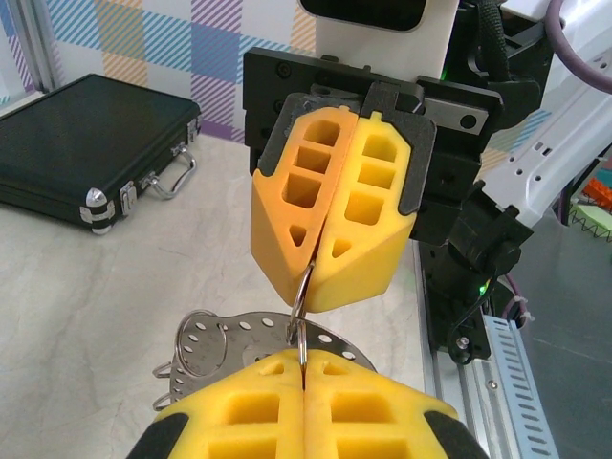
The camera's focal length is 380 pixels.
### Please verify whether the lens is less than 19 centimeters from pixel [531, 363].
No

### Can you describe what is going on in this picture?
Two robot grippers with bright fingers meet over a pale tabletop, with thin shiny metal between their tips, a flat metal piece with holes below and a black case off to the side.

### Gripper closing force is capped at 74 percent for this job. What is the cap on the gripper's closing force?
74 percent

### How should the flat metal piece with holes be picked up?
Grip it gently by its edge

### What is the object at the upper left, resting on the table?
A black hard case

### Estimate how far from the lens the case @ [86, 143] is.
In camera coordinates, the case @ [86, 143] has a depth of 48.7 centimeters.

